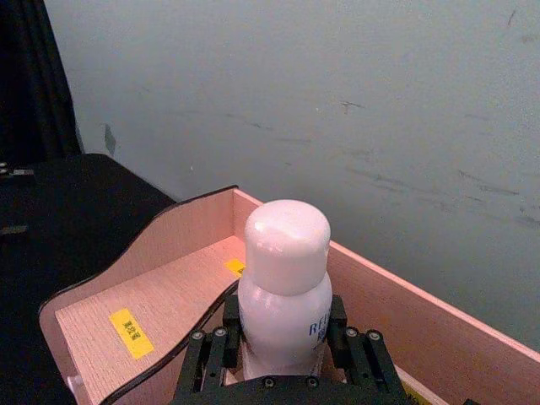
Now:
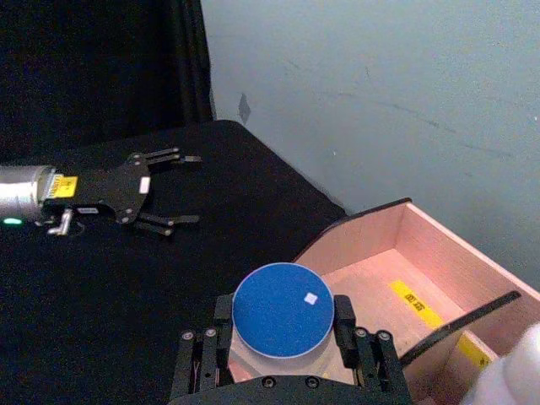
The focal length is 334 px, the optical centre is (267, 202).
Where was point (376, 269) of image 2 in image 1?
[215, 254]
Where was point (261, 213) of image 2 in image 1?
[123, 234]
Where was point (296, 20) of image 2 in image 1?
[141, 48]
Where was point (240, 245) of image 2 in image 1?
[96, 265]
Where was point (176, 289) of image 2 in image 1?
[14, 321]
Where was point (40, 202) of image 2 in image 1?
out of view
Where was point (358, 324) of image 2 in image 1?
[191, 300]
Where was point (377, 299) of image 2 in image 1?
[213, 278]
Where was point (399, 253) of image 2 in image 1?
[238, 238]
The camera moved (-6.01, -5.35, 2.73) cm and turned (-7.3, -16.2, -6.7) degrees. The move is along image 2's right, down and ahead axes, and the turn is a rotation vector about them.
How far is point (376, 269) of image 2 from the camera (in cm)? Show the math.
Match in image 1: (215, 254)
Lens distortion: small
With the camera's turn undone = (215, 254) rotated by (7.3, 16.2, 6.7) degrees = (307, 210)
Shift in x = 307 - 376 = -69 px
Pixels from centre = 307 - 267 = 40 px
Depth = (focal length · move right - pixels from centre · move ahead) / shift = (334 · (-6.01) - 40 · 2.73) / (-69) = (-2007.34 - 109.2) / (-69) = -2116.54 / (-69) = 30.7 cm
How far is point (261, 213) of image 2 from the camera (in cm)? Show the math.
Match in image 1: (123, 234)
Lens distortion: small
With the camera's turn undone = (123, 234) rotated by (7.3, 16.2, 6.7) degrees = (225, 180)
Shift in x = 225 - 261 = -36 px
Pixels from centre = 225 - 267 = -42 px
Depth = (focal length · move right - pixels from centre · move ahead) / shift = (334 · (-6.01) - (-42) · 2.73) / (-36) = (-2007.34 - (-114.66)) / (-36) = -1892.68 / (-36) = 52.6 cm
